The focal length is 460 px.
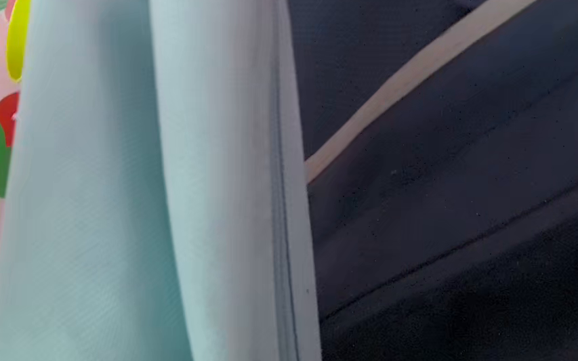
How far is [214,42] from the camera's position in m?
0.078

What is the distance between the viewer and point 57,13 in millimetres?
84

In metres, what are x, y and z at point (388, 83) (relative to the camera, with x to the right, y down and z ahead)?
(0.033, -0.032, 0.158)

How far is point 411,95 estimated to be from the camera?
0.150 metres

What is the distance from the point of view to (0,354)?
0.254ft

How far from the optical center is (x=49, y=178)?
0.264 ft

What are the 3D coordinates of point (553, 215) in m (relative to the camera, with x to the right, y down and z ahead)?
(0.067, 0.008, 0.126)

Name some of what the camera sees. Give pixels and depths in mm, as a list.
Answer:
- backpack (548, 165): 127 mm

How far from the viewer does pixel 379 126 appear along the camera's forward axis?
0.160 m

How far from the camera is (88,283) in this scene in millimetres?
80

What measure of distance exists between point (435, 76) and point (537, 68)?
0.089 feet

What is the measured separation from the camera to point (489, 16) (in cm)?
13.0
